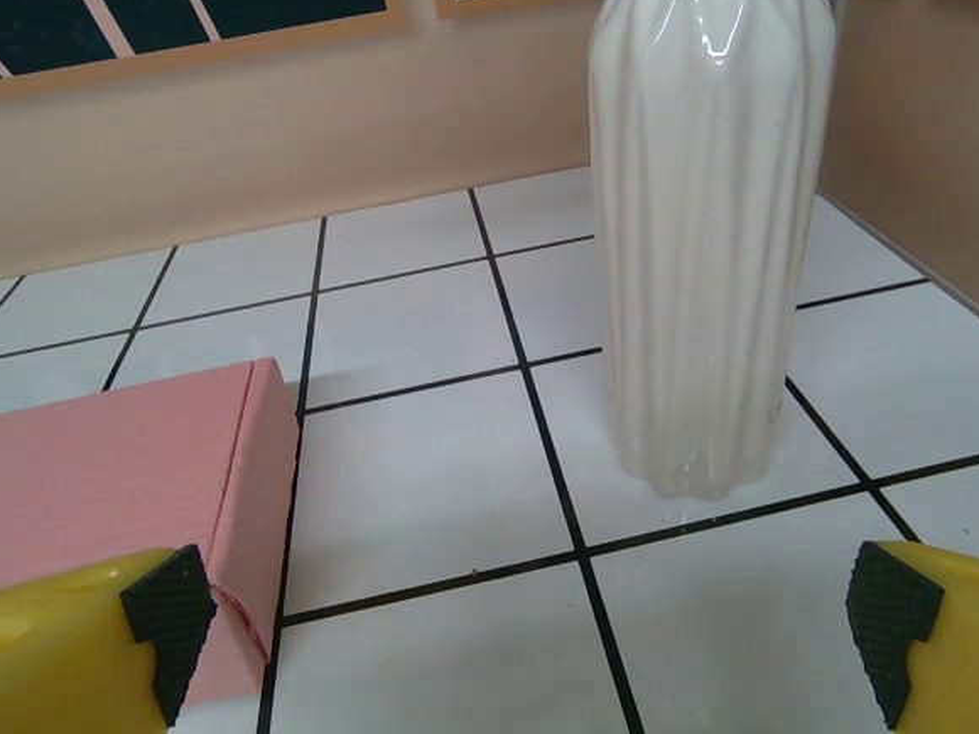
to reach the white vase at (713, 41) the gripper should move how much each direction in its frame
I need it in cm. Roughly is fine. -> Right by 4 cm, then up by 7 cm, then forward by 9 cm
The pink paper box at (184, 459) is how far from the camera in cm? Roughly is fine. -> ~21 cm
For alignment with the pink paper box at (184, 459), what lateral step should the arm take in cm? Roughly is fine. -> Left by 11 cm
